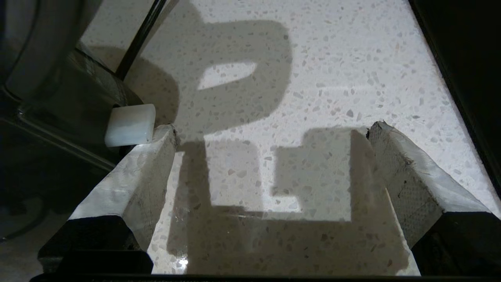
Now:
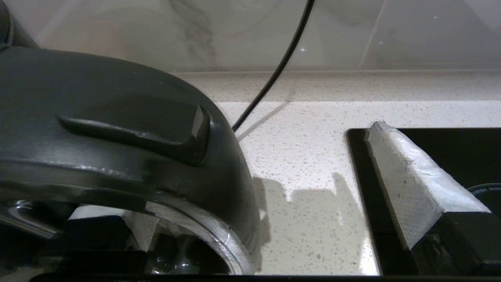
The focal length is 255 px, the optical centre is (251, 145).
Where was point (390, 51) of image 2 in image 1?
out of view
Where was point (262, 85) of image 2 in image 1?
out of view
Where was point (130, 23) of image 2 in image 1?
out of view
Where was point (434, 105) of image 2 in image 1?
out of view
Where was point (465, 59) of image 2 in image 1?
out of view
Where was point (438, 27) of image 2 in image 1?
out of view
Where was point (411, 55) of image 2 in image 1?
out of view
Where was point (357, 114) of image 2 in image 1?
out of view
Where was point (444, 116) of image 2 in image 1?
out of view
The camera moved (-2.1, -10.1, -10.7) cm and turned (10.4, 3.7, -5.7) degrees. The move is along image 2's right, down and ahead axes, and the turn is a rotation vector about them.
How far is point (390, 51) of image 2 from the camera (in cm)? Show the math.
In image 1: out of view, so can't triangulate
Depth by eye ~ 31.8 cm
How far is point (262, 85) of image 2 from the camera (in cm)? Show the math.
In image 1: out of view, so can't triangulate
Depth by eye ~ 35.3 cm
